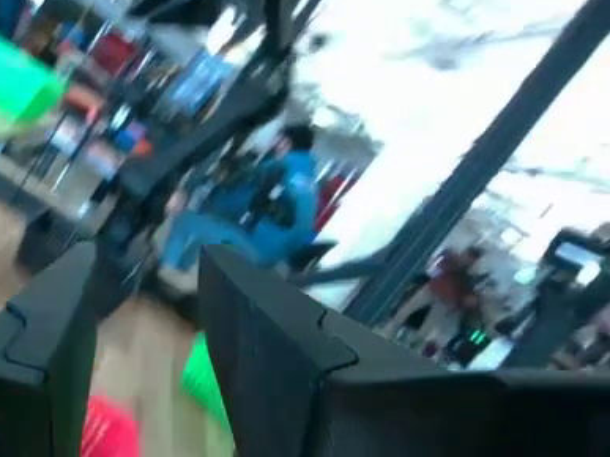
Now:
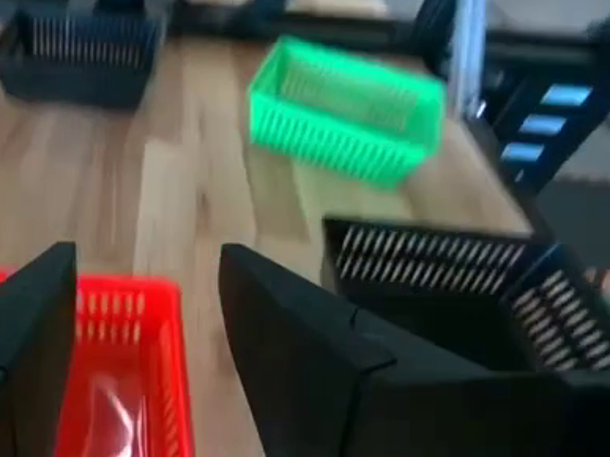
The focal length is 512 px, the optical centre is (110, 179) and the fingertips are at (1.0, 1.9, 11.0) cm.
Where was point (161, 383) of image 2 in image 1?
out of view
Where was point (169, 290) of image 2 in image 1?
[129, 424]
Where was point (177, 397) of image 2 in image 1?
out of view
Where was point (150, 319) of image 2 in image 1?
[110, 443]
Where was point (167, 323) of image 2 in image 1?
[123, 450]
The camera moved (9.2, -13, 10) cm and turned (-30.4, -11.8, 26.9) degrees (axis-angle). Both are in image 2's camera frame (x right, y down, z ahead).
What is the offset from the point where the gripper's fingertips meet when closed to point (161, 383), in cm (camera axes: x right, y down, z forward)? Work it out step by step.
Match in image 1: out of view, so can't triangulate
Depth ≈ 27.7 cm
Right of the camera = (x - centre x) * depth / focal length = (161 - 110) * 27.7 / 512 = 2.8 cm
Down from the camera = (y - centre y) * depth / focal length = (383 - 179) * 27.7 / 512 = 11.0 cm
From the fingertips = (right, down, depth) - fingertips = (2.8, 11.0, 27.7) - (1.0, 1.9, 11.0) = (1.8, 9.1, 16.7) cm
Is that point where the fingertips would close? no
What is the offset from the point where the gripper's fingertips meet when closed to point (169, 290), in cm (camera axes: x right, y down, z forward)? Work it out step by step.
Match in image 1: (129, 424)
Lens distortion: small
With the camera's turn undone = (129, 424) rotated by (30.4, 11.8, -26.9) degrees = (272, 91)
Parallax in y = 91 - 290 = -199 px
Pixels from centre = 91 - 179 = -88 px
Depth = (focal length * move down - pixels from centre * move ahead) / parallax = (512 * (-13) - (-88) * 10) / (-199) = (-6656 - (-880)) / (-199) = -5776 / (-199) = 29.0 cm
Right of the camera = (x - centre x) * depth / focal length = (169 - 110) * 29.0 / 512 = 3.3 cm
Down from the camera = (y - centre y) * depth / focal length = (290 - 179) * 29.0 / 512 = 6.3 cm
From the fingertips = (right, down, depth) - fingertips = (3.3, 6.3, 29.0) - (1.0, 1.9, 11.0) = (2.3, 4.4, 18.0) cm
Is that point where the fingertips would close? no
